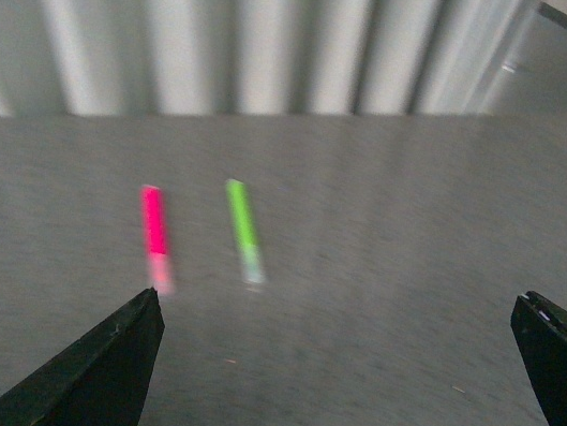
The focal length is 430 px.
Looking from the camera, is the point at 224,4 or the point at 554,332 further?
the point at 224,4

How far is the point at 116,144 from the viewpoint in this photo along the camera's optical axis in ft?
1.767

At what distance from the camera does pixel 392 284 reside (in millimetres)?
405

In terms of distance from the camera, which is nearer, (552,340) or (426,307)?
(552,340)

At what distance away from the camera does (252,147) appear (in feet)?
1.841

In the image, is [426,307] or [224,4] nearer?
[426,307]

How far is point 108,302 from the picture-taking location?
1.193ft

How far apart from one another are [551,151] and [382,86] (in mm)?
273

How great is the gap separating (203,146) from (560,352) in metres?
0.510

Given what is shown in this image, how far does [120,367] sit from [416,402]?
300 mm

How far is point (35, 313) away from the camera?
350 mm

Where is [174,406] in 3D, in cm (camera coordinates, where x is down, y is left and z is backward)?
(13.9, 7.8, -30.9)

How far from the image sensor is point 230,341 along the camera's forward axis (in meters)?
0.348

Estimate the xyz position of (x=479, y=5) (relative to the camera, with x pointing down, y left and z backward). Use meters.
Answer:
(-0.272, -0.258, -0.546)

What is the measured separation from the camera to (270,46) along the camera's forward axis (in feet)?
1.772

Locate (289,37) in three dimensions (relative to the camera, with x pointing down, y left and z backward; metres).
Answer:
(-0.231, -0.009, -0.555)

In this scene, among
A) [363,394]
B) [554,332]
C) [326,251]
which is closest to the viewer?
[554,332]

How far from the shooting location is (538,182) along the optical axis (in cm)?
55.7

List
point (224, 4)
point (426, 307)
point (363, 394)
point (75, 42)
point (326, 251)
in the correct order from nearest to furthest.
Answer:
point (363, 394)
point (426, 307)
point (326, 251)
point (75, 42)
point (224, 4)

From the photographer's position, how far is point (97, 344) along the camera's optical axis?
8.0cm

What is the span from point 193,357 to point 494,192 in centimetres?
41.6

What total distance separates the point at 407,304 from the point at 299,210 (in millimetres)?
152

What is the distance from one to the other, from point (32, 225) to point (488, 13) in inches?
24.01
